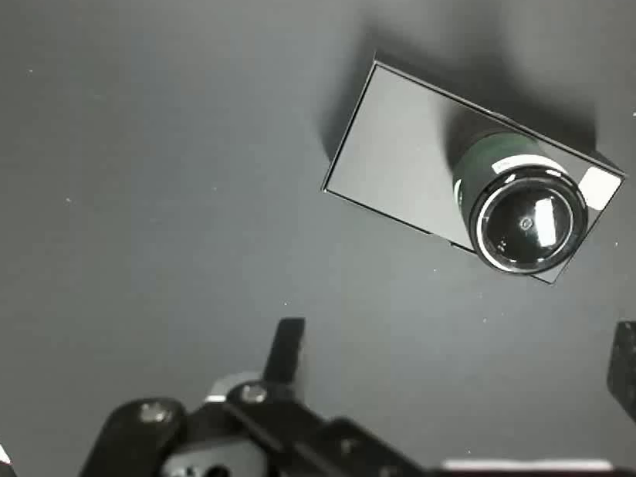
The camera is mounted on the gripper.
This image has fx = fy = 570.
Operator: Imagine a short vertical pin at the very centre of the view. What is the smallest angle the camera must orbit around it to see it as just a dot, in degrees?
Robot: 25
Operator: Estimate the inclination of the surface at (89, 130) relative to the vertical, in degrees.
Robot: 90
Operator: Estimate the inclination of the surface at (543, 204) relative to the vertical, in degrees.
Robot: 87
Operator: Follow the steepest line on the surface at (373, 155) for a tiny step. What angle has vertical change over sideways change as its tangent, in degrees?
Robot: 1
